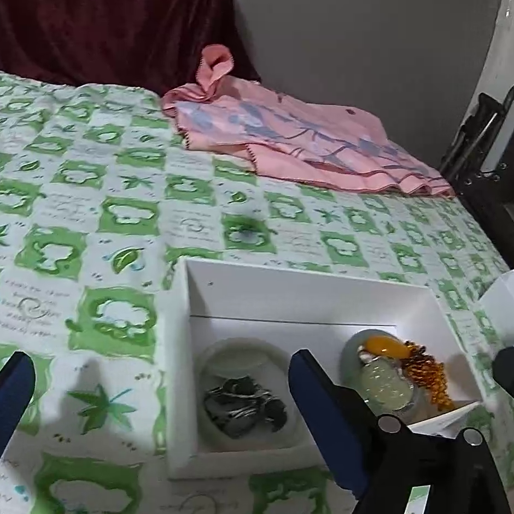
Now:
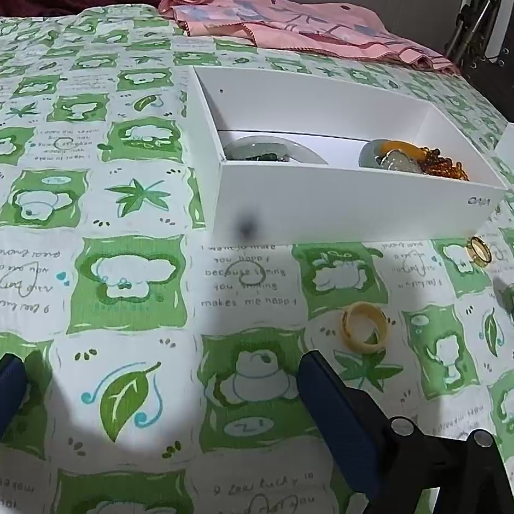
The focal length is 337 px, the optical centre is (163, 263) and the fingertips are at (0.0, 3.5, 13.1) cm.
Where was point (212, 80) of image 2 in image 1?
[203, 273]
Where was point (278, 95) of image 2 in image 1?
[267, 290]
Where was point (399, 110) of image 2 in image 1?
[391, 298]
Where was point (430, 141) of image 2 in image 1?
[417, 334]
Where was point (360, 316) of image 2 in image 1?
out of view
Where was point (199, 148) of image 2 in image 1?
[175, 356]
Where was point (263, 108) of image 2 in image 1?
[249, 299]
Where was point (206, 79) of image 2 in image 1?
[197, 271]
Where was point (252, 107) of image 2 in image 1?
[238, 298]
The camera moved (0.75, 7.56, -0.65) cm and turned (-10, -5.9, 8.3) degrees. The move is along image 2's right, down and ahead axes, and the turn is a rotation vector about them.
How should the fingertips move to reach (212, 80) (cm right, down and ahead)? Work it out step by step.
Match in image 1: (203, 273)
Lens distortion: too large to triangulate
Depth by eye ≈ 17.0 cm
Right of the camera ≈ 2.8 cm
Down from the camera ≈ -10.4 cm
From the fingertips = (right, down, depth) − fingertips = (2.8, -10.4, 17.0) − (0.0, 3.5, 13.1) = (2.8, -13.9, 3.9) cm
Between the fingers? no
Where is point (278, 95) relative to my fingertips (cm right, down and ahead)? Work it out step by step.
Match in image 1: (267, 290)
Lens distortion: too large to triangulate
Depth by eye ≈ 17.8 cm
Right of the camera ≈ 7.0 cm
Down from the camera ≈ -10.2 cm
From the fingertips = (right, down, depth) − fingertips = (7.0, -10.2, 17.8) − (0.0, 3.5, 13.1) = (7.0, -13.7, 4.7) cm
Between the fingers? no
